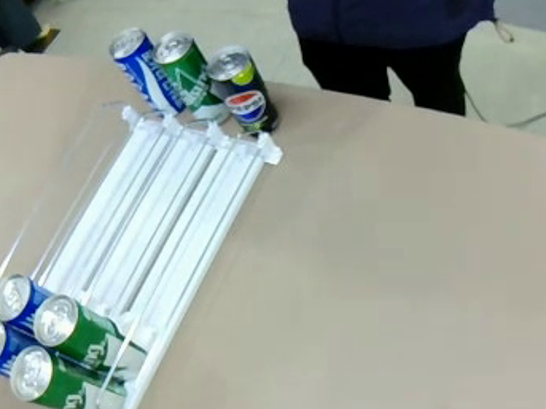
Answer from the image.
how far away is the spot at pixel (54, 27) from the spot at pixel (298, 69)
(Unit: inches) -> 55.5 inches
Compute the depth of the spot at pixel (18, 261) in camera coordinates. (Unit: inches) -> 30.0 inches
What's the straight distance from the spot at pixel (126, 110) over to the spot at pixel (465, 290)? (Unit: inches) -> 19.9 inches
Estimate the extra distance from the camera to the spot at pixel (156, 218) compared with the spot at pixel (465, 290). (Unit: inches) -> 6.3 inches
